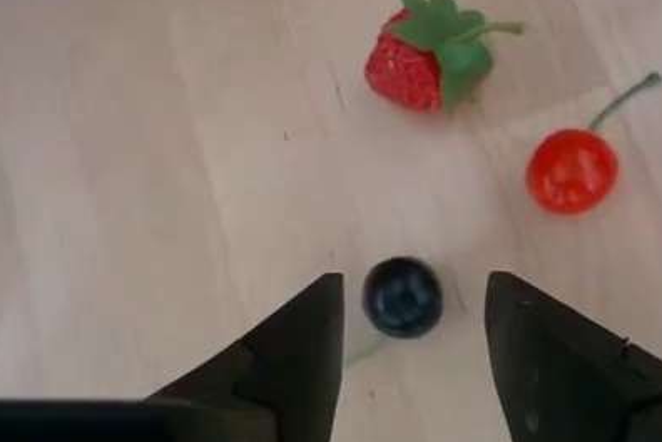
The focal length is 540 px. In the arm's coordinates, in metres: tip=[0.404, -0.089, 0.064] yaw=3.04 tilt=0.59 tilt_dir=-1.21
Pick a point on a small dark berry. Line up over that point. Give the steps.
Small dark berry: at (403, 297)
Where the gripper would land: (461, 300)
Offset right in the picture ≈ -0.013 m
Offset up in the picture ≈ 0.001 m
Picture right, in the arm's axes = (cos(yaw), sin(yaw)) = (cos(3.04), sin(3.04)) = (-0.995, 0.101)
Picture up, in the arm's axes = (-sin(yaw), cos(yaw)) = (-0.101, -0.995)
Move = offset right * picture right + offset up * picture up = -0.013 * (-0.995, 0.101) + 0.001 * (-0.101, -0.995) = (0.013, -0.002) m
New position = tip + move = (0.404, -0.089) + (0.013, -0.002) = (0.417, -0.091) m
Length of the move = sqrt(0.013^2 + (-0.002)^2) = 0.013 m
Lined up before the move (within 0.02 m)? 0.013 < 0.02, so yes
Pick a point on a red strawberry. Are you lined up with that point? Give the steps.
Red strawberry: at (422, 57)
Where the gripper would land: (461, 300)
Offset right in the picture ≈ -0.005 m
Offset up in the picture ≈ 0.068 m
Picture right, in the arm's axes = (cos(yaw), sin(yaw)) = (cos(3.04), sin(3.04)) = (-0.995, 0.101)
Picture up, in the arm's axes = (-sin(yaw), cos(yaw)) = (-0.101, -0.995)
Move = offset right * picture right + offset up * picture up = -0.005 * (-0.995, 0.101) + 0.068 * (-0.101, -0.995) = (-0.002, -0.068) m
New position = tip + move = (0.404, -0.089) + (-0.002, -0.068) = (0.402, -0.157) m
Length of the move = sqrt((-0.002)^2 + (-0.068)^2) = 0.068 m
Lined up (within 0.02 m)? 0.068 >= 0.02, so no
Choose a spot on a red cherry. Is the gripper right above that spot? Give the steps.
Red cherry: at (572, 173)
Where the gripper would land: (461, 300)
Offset right in the picture ≈ 0.034 m
Offset up in the picture ≈ 0.033 m
Picture right, in the arm's axes = (cos(yaw), sin(yaw)) = (cos(3.04), sin(3.04)) = (-0.995, 0.101)
Picture up, in the arm's axes = (-sin(yaw), cos(yaw)) = (-0.101, -0.995)
Move = offset right * picture right + offset up * picture up = 0.034 * (-0.995, 0.101) + 0.033 * (-0.101, -0.995) = (-0.037, -0.029) m
New position = tip + move = (0.404, -0.089) + (-0.037, -0.029) = (0.367, -0.118) m
Length of the move = sqrt((-0.037)^2 + (-0.029)^2) = 0.047 m
Lined up (within 0.02 m)? 0.047 >= 0.02, so no
